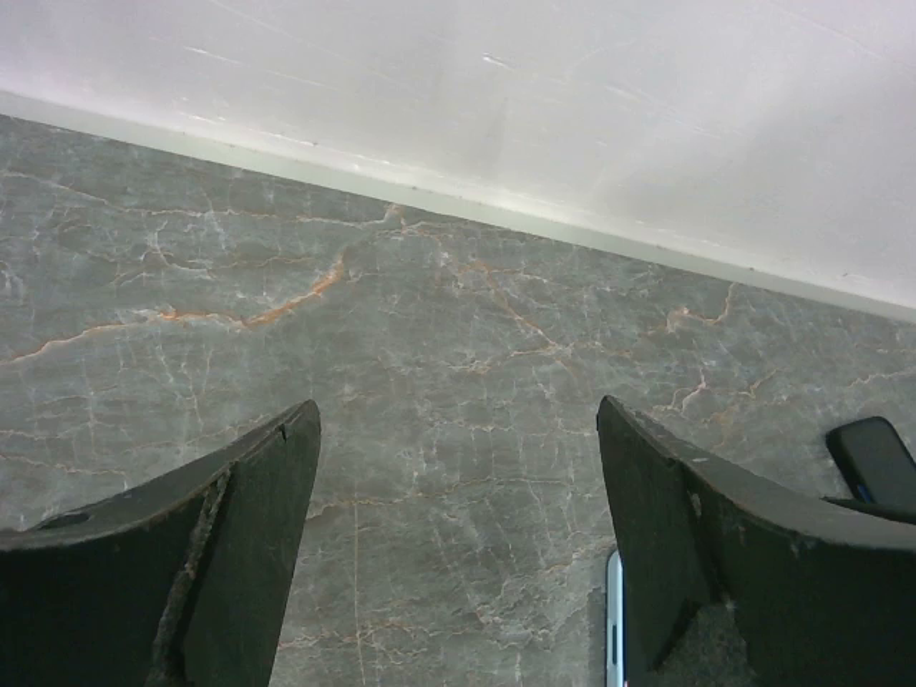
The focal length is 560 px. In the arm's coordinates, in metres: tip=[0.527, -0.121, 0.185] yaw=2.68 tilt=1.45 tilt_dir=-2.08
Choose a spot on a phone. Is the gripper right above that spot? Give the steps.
Phone: at (866, 447)
Going straight down, the gripper lands at: (350, 549)
Error right in the image: about 0.393 m
Error up in the image: about 0.101 m
Image right, in the arm's axes = (cos(yaw), sin(yaw)) = (cos(2.68), sin(2.68)) = (-0.895, 0.445)
Image up, in the arm's axes = (-sin(yaw), cos(yaw)) = (-0.445, -0.895)
Move = error right * image right + error up * image up = 0.393 * (-0.895, 0.445) + 0.101 * (-0.445, -0.895) = (-0.397, 0.084) m
New position = tip + move = (0.527, -0.121) + (-0.397, 0.084) = (0.130, -0.037) m
Distance to move = sqrt((-0.397)^2 + 0.084^2) = 0.406 m
Lined up (within 0.02 m)? 0.406 >= 0.02, so no
